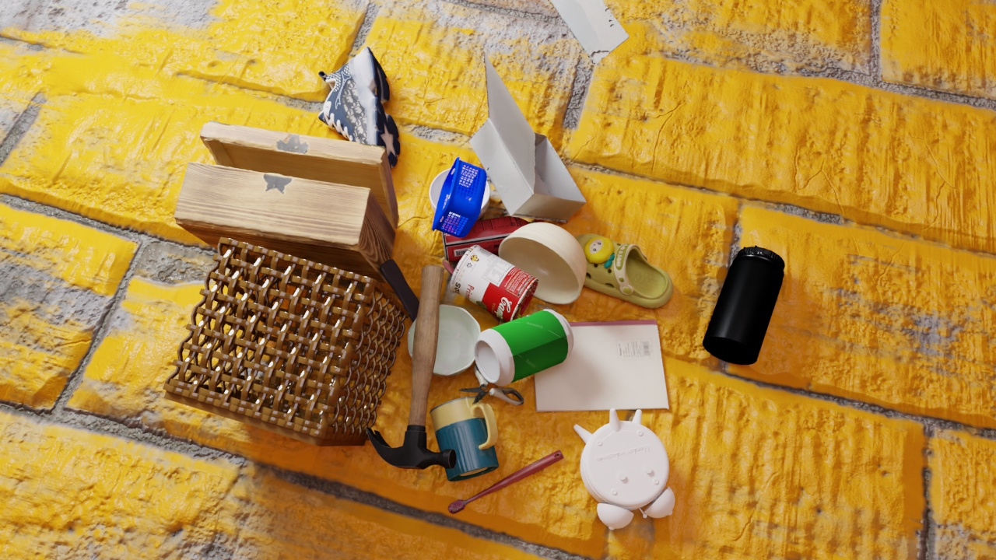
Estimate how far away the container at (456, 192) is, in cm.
115.8
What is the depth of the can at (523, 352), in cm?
108.8
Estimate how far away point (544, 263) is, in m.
1.118
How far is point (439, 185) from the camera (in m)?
1.222
